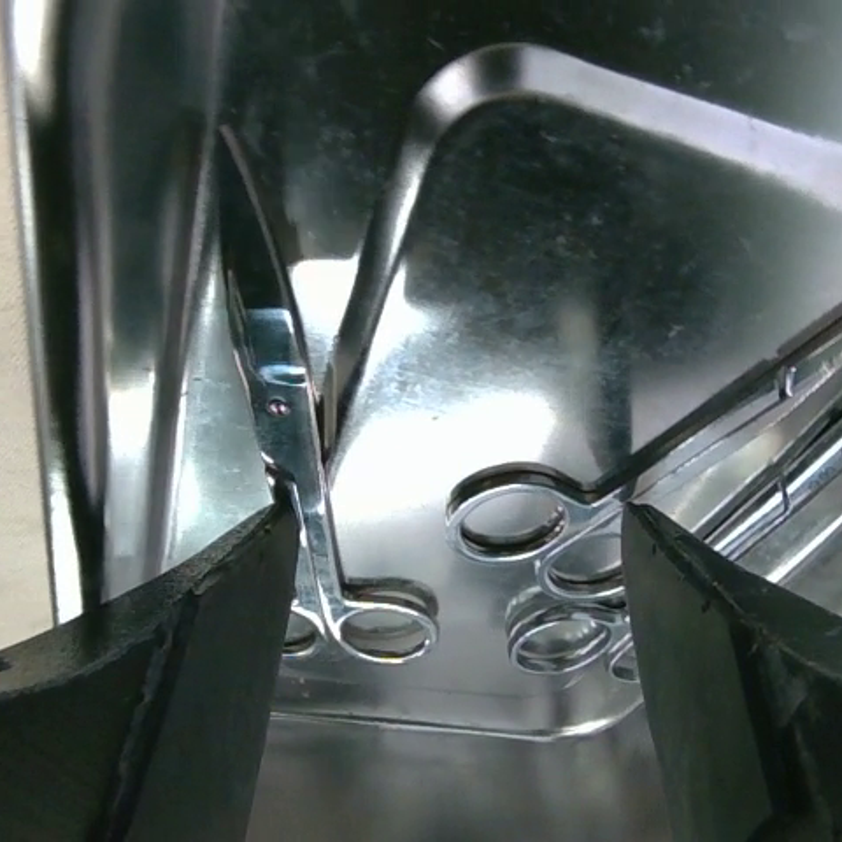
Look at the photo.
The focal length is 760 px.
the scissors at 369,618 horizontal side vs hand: left
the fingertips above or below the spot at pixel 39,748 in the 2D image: above
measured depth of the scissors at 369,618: 188 millimetres
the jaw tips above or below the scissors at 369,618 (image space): above
